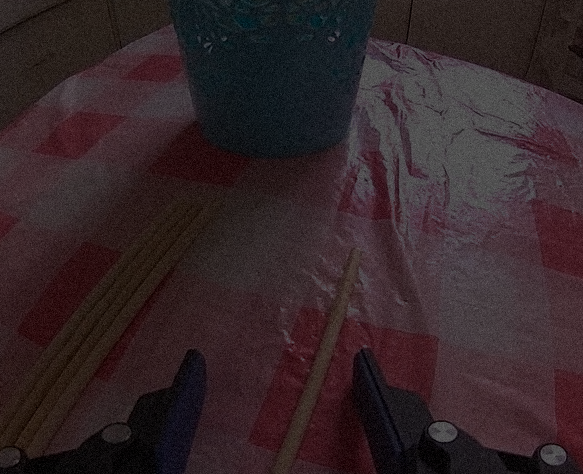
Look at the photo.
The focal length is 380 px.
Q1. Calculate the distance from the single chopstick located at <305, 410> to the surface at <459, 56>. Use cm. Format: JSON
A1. {"value_cm": 113.4}

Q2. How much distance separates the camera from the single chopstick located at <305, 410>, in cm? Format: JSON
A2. {"value_cm": 11.3}

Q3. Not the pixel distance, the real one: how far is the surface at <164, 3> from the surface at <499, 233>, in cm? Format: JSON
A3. {"value_cm": 140.3}

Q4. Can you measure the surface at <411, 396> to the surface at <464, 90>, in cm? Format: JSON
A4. {"value_cm": 28.7}

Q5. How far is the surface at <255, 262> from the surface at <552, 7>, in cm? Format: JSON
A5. {"value_cm": 110.3}

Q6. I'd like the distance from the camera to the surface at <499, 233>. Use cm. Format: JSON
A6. {"value_cm": 17.2}

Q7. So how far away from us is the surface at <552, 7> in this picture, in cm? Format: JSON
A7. {"value_cm": 70.1}

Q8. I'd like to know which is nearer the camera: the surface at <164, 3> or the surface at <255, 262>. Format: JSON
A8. {"value": "surface at <255, 262>"}

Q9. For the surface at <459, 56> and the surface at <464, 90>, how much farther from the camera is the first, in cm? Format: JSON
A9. {"value_cm": 66.2}

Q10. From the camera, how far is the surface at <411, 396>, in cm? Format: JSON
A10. {"value_cm": 9.0}

